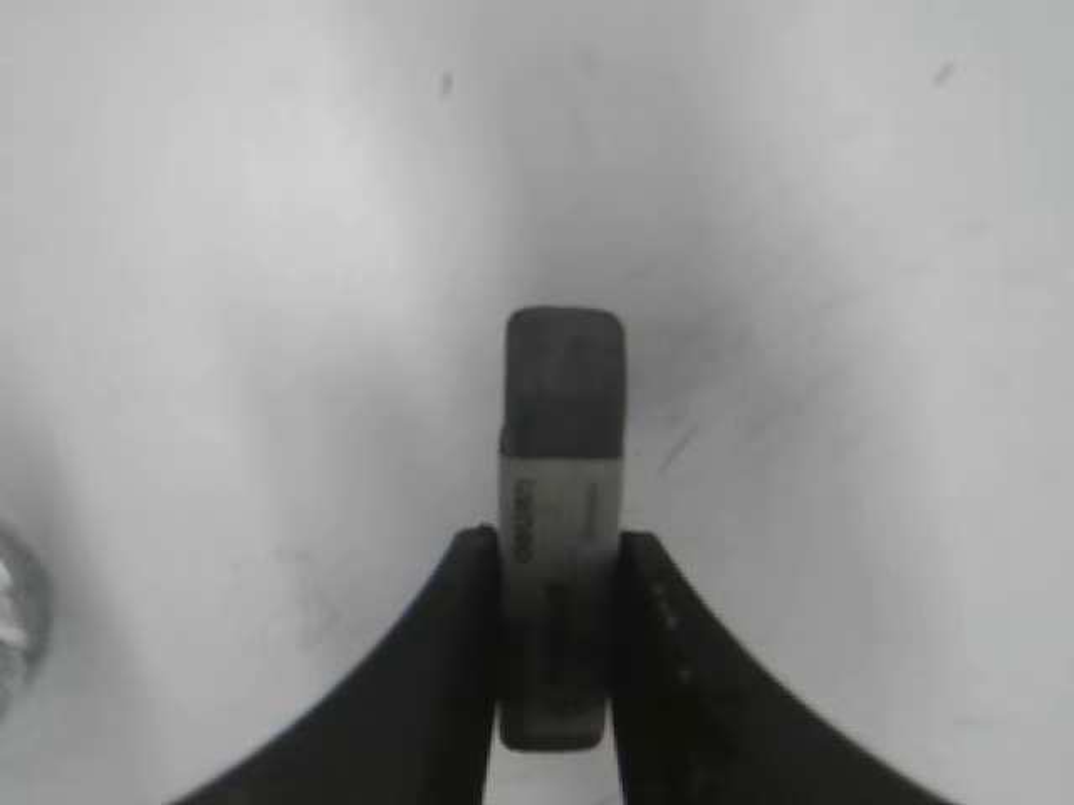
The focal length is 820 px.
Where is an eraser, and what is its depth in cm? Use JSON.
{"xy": [566, 386], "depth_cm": 10.4}
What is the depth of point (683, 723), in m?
0.075
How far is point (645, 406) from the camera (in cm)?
20.0
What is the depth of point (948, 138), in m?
0.193
